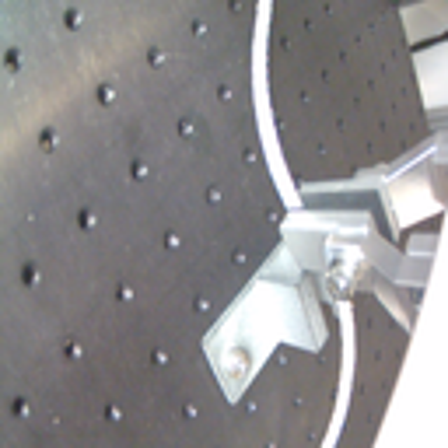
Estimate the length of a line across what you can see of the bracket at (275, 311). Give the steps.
True size ≈ 4.9 cm
Edges: (207, 354), (314, 288)
Size in pixels = sqrt((314 - 207)^2 + (354 - 288)^2) = 126 px
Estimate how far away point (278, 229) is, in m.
0.176
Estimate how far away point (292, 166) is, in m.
0.182
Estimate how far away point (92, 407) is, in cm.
12.1
